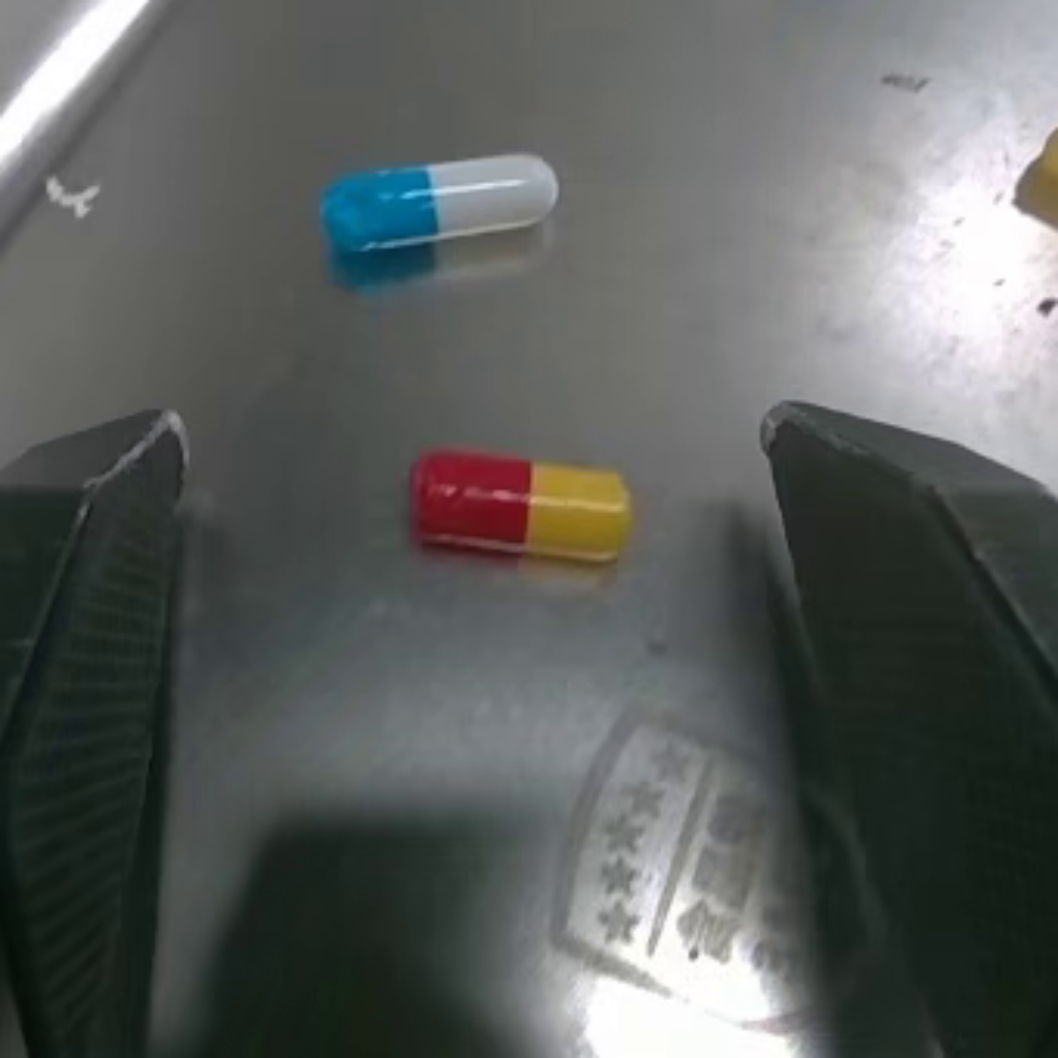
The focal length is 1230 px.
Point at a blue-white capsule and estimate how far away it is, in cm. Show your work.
Position in the image: (420, 203)
Endpoints: (324, 218), (558, 184)
Size in pixels = √((558 − 324)² + (218 − 184)²) = 236 px
Physical size ≈ 2.3 cm
Depth = focal length × physical size / size in pixels = 1230 × 2.3 / 236 = 12.0 cm
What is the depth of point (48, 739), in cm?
6.6
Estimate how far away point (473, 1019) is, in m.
0.085
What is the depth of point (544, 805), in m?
0.092
